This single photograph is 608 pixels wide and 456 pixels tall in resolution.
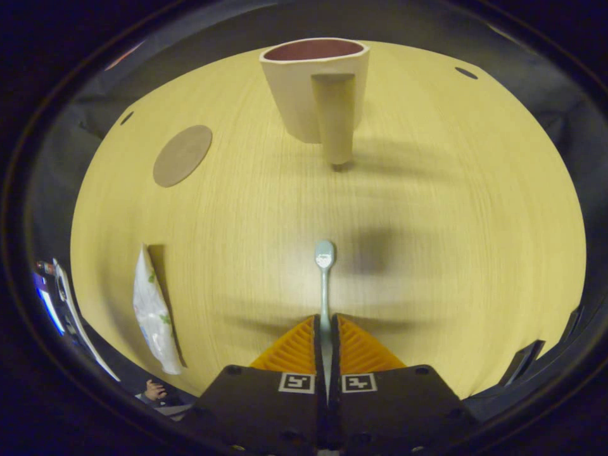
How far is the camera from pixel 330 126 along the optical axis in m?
0.112

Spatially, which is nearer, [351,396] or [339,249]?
[351,396]

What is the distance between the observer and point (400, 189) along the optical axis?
0.159m

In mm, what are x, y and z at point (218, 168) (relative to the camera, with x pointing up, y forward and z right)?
(72, 199, -89)

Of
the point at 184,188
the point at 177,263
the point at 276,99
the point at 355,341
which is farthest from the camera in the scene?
the point at 184,188

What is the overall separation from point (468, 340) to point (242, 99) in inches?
16.13

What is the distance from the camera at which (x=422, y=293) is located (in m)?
0.132

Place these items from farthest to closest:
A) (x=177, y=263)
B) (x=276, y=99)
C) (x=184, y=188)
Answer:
(x=184, y=188), (x=177, y=263), (x=276, y=99)

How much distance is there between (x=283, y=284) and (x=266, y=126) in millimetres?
183

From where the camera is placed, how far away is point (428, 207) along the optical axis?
0.493 feet

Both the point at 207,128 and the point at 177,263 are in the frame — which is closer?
the point at 177,263

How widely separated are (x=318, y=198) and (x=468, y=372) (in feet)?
0.774

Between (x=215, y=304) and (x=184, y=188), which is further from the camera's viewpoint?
(x=184, y=188)

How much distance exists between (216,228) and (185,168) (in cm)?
10.8

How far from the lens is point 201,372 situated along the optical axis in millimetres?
143

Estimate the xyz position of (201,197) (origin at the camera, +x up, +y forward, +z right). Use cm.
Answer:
(3.7, 19.3, -10.4)

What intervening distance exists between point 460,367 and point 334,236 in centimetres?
18.2

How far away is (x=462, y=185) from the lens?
0.148 m

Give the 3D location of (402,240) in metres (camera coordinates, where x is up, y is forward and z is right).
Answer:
(-0.009, 0.147, 0.075)

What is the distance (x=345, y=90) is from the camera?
0.266ft

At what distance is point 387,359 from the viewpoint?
0.078m

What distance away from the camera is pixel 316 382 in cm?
6.1

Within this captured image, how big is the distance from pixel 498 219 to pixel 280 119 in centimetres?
25.1
